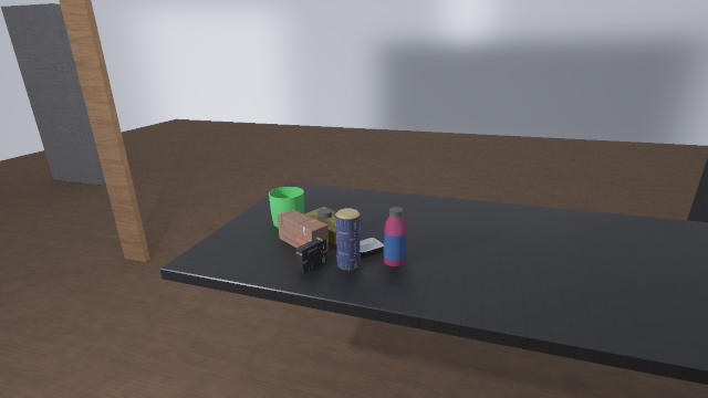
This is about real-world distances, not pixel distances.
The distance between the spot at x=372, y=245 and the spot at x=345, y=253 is 13.6 cm.
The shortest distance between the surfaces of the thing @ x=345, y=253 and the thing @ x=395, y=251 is 5.7 cm.
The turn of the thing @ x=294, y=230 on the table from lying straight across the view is 46°.
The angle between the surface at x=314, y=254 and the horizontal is 90°.
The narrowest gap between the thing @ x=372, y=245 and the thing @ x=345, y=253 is 1.7 cm.
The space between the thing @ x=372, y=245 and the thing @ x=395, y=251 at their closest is 2.2 cm.
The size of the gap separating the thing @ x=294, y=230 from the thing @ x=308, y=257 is 1.6 cm.
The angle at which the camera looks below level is 21°.
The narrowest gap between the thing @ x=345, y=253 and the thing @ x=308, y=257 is 2.9 cm.
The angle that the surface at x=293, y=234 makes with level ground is 90°.
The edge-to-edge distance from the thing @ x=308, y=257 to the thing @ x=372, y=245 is 7.3 cm.
